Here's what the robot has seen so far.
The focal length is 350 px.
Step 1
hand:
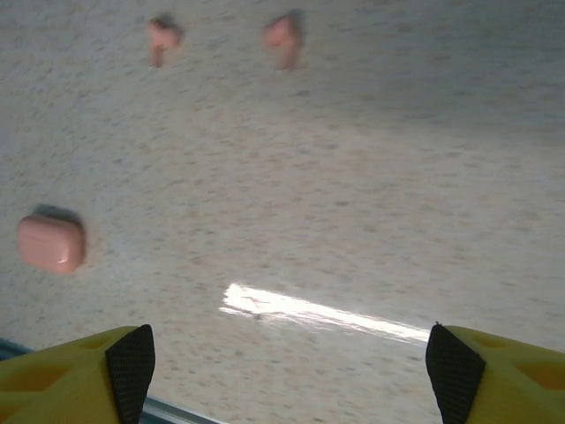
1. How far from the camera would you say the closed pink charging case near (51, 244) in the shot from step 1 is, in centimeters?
~27.6 cm
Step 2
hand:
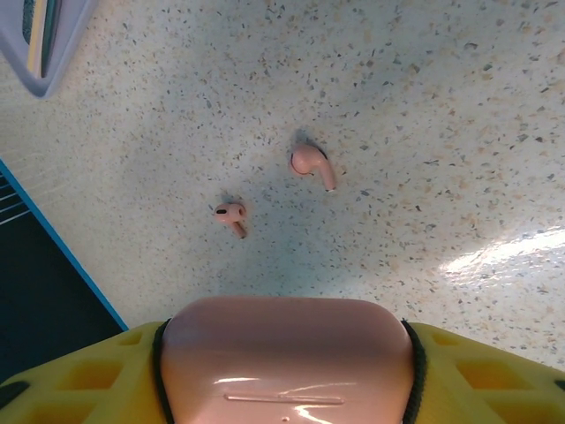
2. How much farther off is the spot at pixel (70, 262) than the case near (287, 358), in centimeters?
~54.3 cm
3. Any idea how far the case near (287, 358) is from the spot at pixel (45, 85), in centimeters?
~37.8 cm
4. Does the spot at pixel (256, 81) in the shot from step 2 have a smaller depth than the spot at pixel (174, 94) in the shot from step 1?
yes
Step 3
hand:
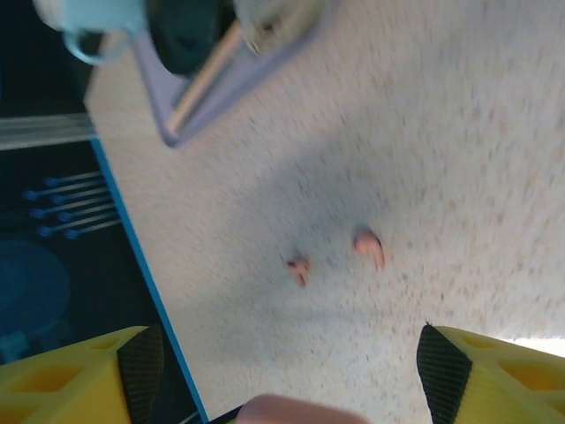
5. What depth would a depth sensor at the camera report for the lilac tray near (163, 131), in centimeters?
~45.8 cm
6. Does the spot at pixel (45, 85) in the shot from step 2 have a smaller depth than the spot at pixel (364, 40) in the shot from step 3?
no
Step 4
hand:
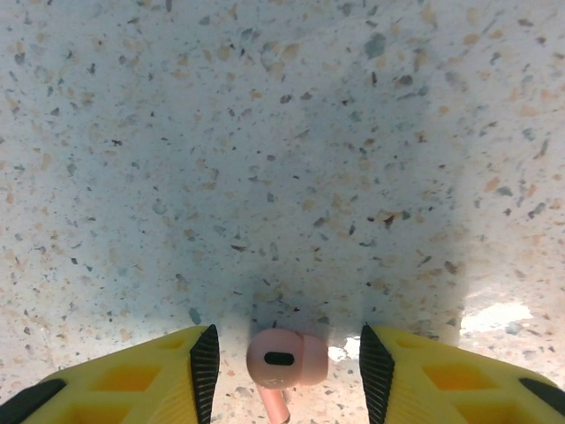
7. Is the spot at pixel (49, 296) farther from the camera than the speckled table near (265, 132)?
yes
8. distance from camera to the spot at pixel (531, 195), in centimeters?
~7.6 cm
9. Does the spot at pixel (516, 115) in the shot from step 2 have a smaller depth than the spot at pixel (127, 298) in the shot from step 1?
yes
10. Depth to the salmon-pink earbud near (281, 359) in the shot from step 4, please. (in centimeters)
~8.5 cm
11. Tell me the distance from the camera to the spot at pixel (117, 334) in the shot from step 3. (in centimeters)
~8.6 cm
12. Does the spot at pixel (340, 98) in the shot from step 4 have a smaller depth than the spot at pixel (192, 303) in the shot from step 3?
yes
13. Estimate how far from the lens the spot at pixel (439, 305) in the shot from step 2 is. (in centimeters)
~20.0 cm
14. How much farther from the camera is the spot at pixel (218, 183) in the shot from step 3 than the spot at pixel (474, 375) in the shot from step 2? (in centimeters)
34.0 cm
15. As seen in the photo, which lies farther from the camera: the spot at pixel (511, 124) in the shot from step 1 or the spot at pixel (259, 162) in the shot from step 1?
the spot at pixel (259, 162) in the shot from step 1
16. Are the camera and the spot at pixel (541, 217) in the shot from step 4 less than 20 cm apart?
yes
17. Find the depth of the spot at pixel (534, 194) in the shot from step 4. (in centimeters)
~7.6 cm
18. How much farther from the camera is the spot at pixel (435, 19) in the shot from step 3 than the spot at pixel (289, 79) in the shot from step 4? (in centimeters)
12.0 cm
